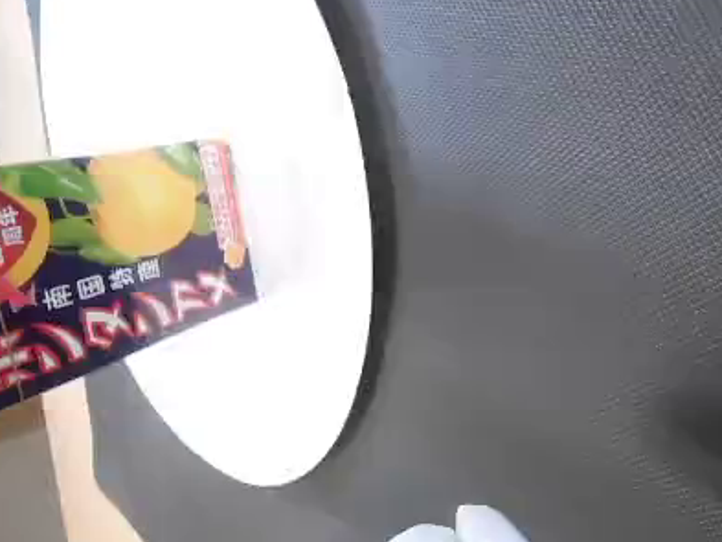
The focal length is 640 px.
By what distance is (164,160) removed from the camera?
0.16 meters

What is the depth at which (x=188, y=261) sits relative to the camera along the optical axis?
16.4 centimetres

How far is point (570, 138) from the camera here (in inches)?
4.21

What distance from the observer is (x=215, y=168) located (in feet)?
0.55

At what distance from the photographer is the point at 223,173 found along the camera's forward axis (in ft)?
0.56

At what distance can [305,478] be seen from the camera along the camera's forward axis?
0.18 m

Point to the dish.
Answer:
(190,32)

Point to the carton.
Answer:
(63, 272)
